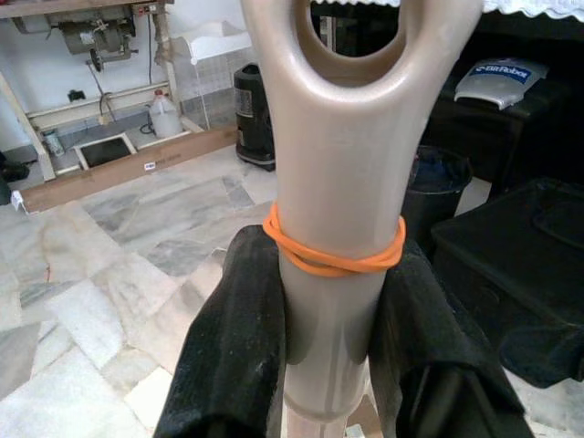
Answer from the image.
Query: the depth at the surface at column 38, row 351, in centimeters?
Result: About 97.4 cm
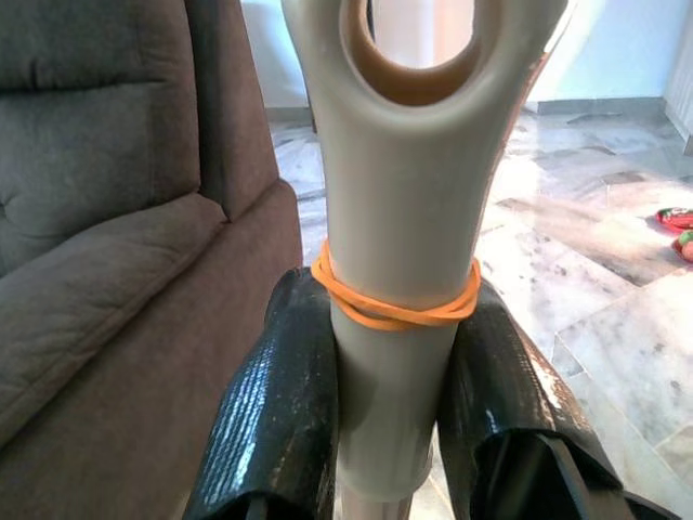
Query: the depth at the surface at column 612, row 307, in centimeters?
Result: About 111.2 cm
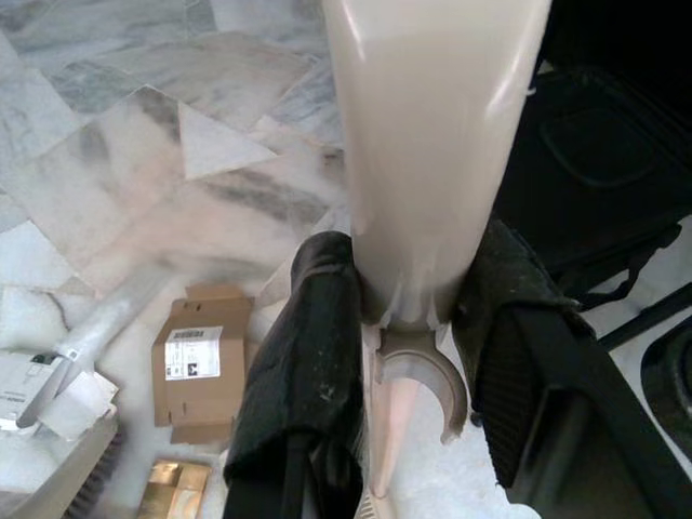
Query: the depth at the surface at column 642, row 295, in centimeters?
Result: About 86.6 cm
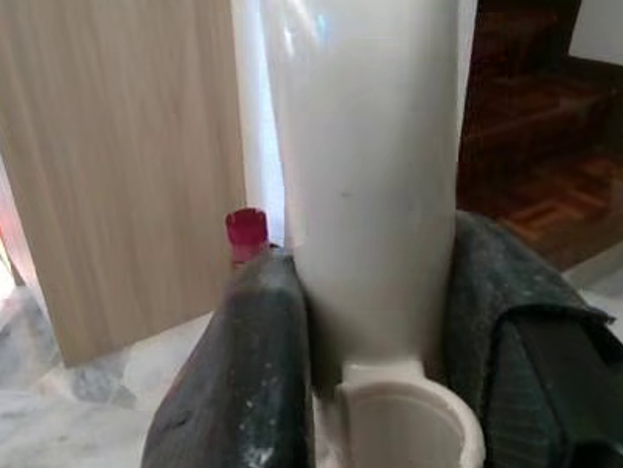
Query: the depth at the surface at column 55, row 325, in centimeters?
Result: About 119.3 cm
